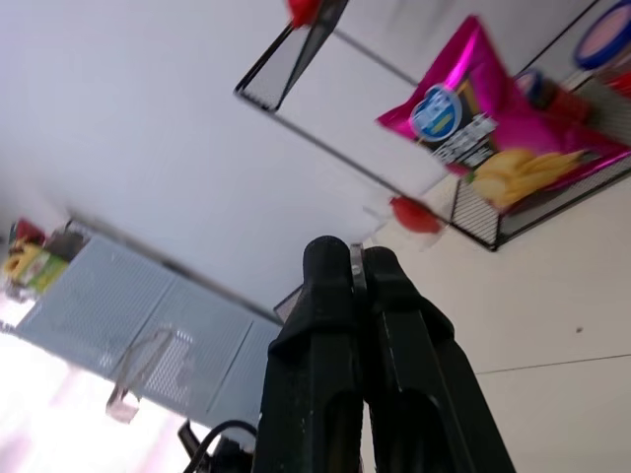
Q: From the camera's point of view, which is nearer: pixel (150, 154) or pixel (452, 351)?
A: pixel (452, 351)
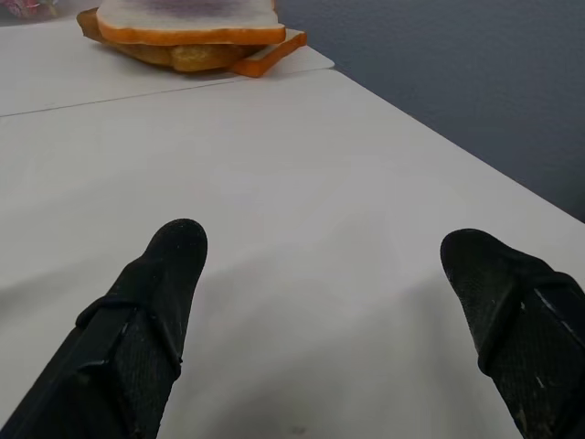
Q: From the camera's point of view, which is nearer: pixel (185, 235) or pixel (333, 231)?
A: pixel (185, 235)
